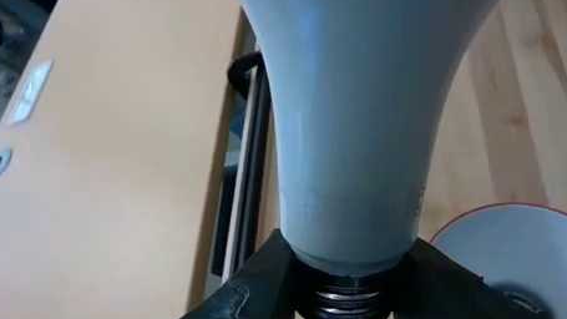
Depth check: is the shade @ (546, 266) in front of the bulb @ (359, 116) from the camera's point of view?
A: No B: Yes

A

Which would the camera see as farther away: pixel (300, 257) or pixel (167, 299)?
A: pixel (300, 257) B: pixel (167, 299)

B

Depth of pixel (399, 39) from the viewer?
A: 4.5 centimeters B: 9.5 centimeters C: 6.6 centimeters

C

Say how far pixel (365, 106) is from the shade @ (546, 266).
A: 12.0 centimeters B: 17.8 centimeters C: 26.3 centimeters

C

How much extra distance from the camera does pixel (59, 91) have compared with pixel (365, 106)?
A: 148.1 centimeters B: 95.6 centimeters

B

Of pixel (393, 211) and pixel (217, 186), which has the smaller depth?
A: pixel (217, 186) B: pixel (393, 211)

B

